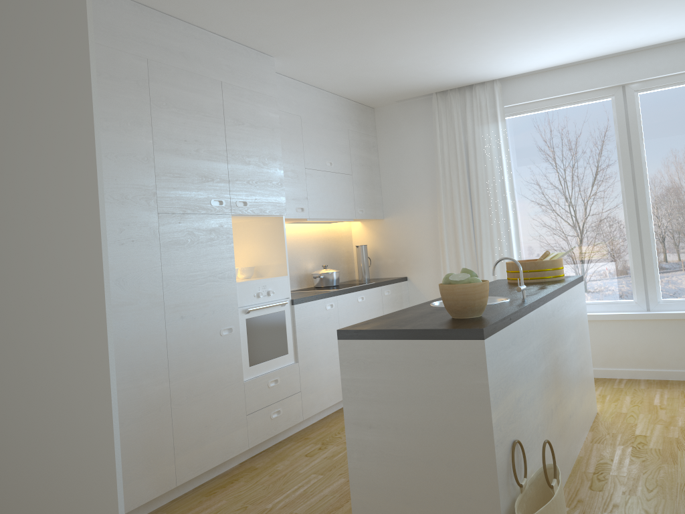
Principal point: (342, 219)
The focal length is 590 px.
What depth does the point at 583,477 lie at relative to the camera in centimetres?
304

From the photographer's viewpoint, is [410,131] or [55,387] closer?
[55,387]

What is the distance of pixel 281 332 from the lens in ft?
13.4

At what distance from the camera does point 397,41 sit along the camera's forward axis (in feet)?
13.8

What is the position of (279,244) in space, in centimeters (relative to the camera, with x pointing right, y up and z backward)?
(-45, -18, -425)

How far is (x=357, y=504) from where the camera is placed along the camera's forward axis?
91.6 inches

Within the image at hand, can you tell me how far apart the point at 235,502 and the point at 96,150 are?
2158 millimetres

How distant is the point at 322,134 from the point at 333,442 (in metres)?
2.55

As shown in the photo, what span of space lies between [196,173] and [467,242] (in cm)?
295

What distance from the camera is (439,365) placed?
2.16 meters

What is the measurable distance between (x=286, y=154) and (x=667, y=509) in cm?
331

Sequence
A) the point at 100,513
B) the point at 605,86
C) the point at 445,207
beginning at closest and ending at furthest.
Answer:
the point at 100,513 < the point at 605,86 < the point at 445,207

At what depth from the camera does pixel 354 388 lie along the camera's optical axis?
92.0 inches

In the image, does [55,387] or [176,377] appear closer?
[55,387]

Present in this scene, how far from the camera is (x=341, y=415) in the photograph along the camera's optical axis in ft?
15.0

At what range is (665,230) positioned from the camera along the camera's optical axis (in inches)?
193

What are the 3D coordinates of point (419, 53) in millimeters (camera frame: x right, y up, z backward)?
(587, 1260, -4501)

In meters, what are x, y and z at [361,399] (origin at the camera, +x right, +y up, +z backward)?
(0.07, -0.71, -2.32)

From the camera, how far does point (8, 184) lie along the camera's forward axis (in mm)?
1974

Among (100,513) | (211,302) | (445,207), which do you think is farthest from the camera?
(445,207)

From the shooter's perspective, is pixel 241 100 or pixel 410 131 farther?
pixel 410 131

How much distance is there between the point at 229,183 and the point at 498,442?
2304 millimetres

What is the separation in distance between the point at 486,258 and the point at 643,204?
1370 mm
